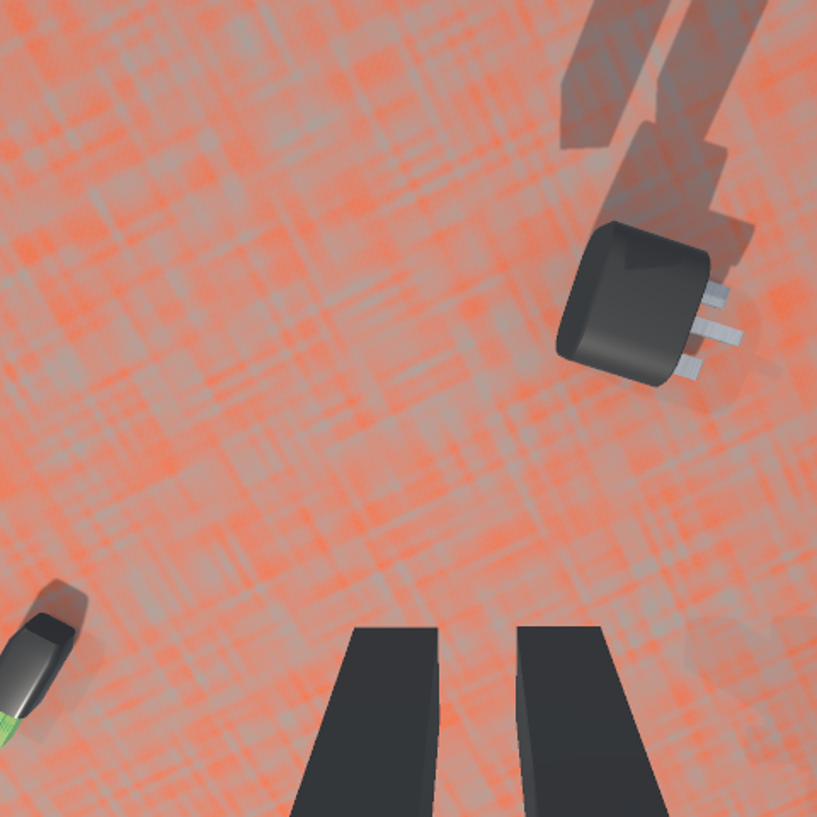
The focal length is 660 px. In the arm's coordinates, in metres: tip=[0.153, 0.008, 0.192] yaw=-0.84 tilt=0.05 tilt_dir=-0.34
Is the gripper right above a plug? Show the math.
Plug: pixel (640, 307)
Going straight down, the gripper lands at: (462, 485)
Gap right in the image ≈ 0.044 m
Gap up in the image ≈ 0.056 m
Image right, in the arm's axes = (cos(yaw), sin(yaw)) = (cos(-0.84), sin(-0.84)) = (0.667, -0.745)
Image up, in the arm's axes = (-sin(yaw), cos(yaw)) = (0.745, 0.667)
Move = gap right × image right + gap up × image up = 0.044 × (0.667, -0.745) + 0.056 × (0.745, 0.667) = (0.071, 0.005) m
New position = tip + move = (0.153, 0.008) + (0.071, 0.005) = (0.224, 0.013) m
Length of the move = √(0.071² + 0.005²) = 0.071 m
Lined up (within 0.02 m)? 0.071 ≥ 0.02, so no
